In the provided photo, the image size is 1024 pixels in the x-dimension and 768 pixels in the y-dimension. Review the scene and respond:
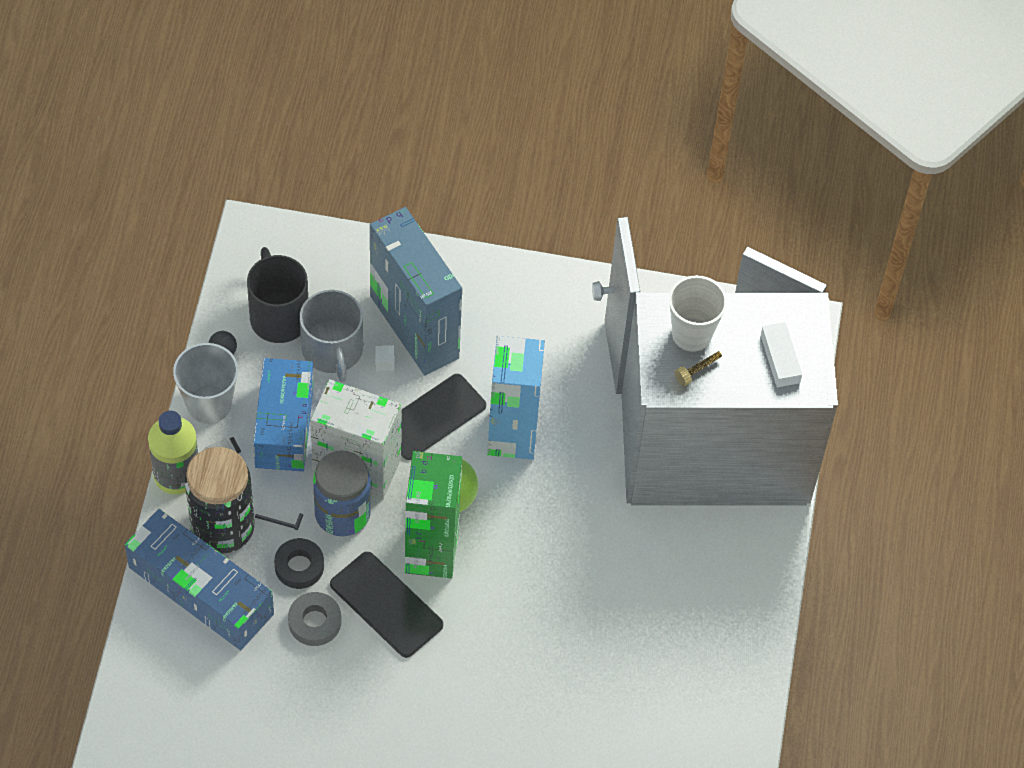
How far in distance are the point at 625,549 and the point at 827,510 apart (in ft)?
2.641

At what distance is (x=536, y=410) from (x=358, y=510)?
270 millimetres

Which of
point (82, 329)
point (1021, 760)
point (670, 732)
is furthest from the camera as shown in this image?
point (82, 329)

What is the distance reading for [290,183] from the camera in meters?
4.879

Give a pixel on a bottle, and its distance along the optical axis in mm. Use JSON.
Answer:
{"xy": [171, 451], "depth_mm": 3802}

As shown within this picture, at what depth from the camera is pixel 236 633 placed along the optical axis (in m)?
3.742

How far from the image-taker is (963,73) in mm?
4477

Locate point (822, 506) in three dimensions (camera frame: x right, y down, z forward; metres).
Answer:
(0.495, 0.195, 4.607)

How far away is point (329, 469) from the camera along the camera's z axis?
3.794m

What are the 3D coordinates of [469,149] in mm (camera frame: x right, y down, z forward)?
(-73, -400, 4929)

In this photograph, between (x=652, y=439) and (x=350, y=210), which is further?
(x=350, y=210)

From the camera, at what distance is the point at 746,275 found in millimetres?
3840

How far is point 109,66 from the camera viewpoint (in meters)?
4.987

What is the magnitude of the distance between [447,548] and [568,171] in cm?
129.2

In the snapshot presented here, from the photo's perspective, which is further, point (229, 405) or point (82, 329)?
point (82, 329)

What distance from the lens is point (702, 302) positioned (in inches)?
146.41

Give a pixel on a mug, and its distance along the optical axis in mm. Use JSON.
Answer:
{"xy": [276, 297], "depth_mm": 4053}

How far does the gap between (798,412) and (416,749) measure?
2.151 feet

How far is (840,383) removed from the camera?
15.496ft
